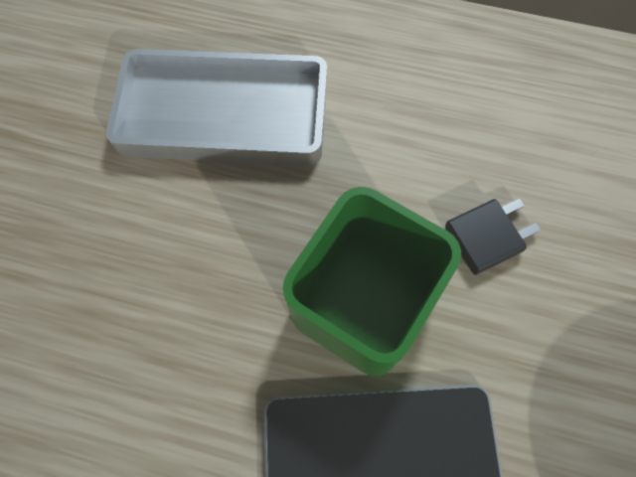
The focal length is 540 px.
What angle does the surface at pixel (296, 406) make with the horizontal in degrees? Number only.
0
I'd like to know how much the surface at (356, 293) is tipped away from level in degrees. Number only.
0
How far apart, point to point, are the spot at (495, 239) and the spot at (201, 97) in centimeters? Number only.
26.2
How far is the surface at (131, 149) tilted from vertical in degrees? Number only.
1
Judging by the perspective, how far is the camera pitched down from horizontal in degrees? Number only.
70
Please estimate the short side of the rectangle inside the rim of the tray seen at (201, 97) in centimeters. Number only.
7.9
